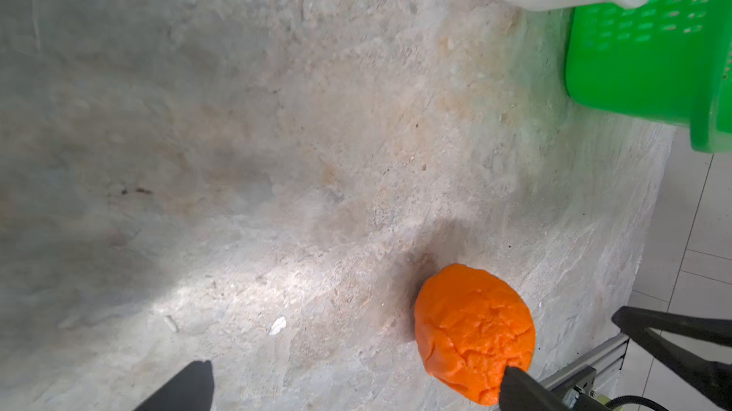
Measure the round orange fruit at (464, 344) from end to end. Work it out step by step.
True size ~ 6.4 cm
Opposite edges: (442, 382), (503, 281)
Size in pixels = sqrt((503 - 442)**2 + (382 - 281)**2) = 118 px
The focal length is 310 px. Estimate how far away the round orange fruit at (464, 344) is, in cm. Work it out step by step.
Distance from the camera = focal length * true size / size in pixels = 310 * 6.4 / 118 = 16.8 cm
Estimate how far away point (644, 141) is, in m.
0.440
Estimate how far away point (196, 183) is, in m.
0.117
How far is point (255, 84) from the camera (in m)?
0.122
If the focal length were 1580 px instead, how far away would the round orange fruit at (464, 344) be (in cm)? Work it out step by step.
Distance from the camera = focal length * true size / size in pixels = 1580 * 6.4 / 118 = 85.7 cm
